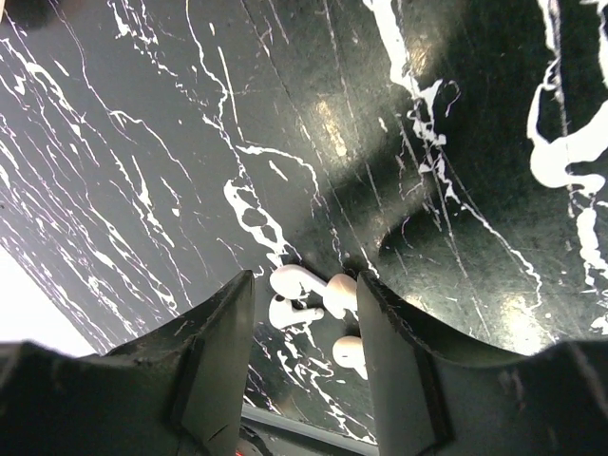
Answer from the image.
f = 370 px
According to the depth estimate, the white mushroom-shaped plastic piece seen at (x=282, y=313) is 20 centimetres from the camera.
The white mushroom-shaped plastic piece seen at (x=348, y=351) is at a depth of 18 centimetres.
